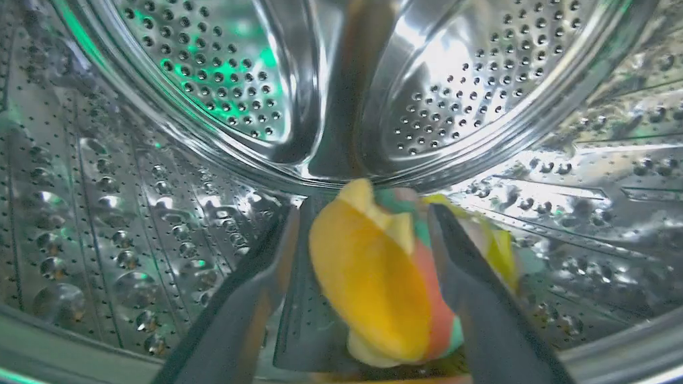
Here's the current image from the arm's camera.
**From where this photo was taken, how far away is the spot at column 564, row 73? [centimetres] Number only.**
30.8

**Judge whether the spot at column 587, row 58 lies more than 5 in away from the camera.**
Yes.

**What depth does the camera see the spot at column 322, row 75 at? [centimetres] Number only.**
34.7

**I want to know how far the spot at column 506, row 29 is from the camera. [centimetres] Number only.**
31.4

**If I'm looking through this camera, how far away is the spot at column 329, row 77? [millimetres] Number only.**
348

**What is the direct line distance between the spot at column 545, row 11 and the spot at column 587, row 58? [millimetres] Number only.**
60

